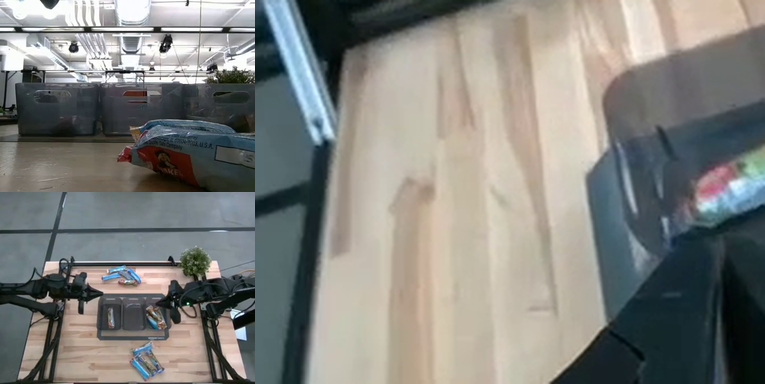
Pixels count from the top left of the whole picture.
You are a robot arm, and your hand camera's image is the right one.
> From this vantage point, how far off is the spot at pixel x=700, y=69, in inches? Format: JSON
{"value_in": 19.1}
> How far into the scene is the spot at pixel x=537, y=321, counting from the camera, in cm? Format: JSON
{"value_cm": 50.2}
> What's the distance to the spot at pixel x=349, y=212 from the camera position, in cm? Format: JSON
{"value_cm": 63.2}
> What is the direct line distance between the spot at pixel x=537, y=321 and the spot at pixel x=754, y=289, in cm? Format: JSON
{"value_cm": 42.5}
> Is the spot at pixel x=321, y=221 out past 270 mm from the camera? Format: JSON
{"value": true}
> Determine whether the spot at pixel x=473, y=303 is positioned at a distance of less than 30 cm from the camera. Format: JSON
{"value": false}
